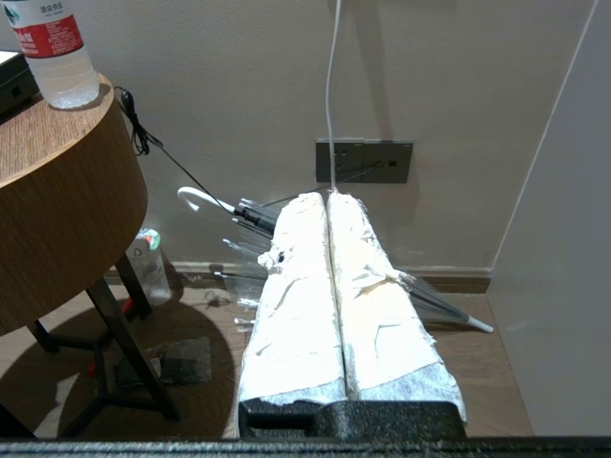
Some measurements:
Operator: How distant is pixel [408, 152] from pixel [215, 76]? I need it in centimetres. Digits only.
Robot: 36.1
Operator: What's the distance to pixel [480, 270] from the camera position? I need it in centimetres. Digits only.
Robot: 95.8
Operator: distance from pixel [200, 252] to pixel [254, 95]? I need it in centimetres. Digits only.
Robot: 44.5
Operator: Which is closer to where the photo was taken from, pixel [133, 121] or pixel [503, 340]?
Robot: pixel [133, 121]
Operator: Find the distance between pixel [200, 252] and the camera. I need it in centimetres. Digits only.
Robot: 98.6
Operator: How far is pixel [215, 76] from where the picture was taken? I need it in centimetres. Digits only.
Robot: 66.7
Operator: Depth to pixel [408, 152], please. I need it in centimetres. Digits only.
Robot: 74.8
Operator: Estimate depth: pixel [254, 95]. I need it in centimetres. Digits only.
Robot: 68.7
